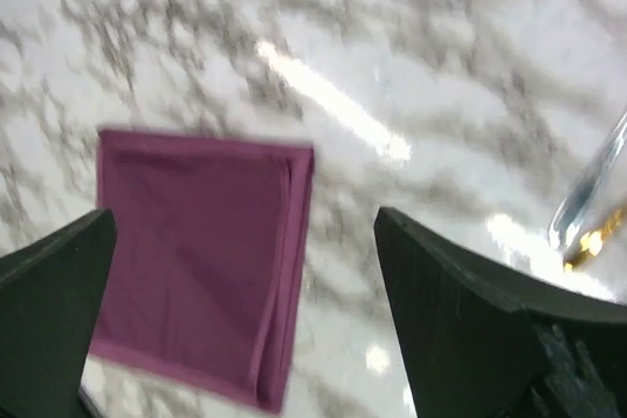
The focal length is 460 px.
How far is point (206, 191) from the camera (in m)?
0.458
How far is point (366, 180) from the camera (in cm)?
39.9
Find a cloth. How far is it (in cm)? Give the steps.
Location: (200, 307)
Opposite edges: (186, 381), (207, 140)
Size in pixels = sqrt((207 - 186)^2 + (381 - 140)^2) = 242 px
Real size ≈ 23.7 cm
Depth = focal length * real size / size in pixels = 460 * 23.7 / 242 = 45.0 cm
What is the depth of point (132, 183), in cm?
49.3
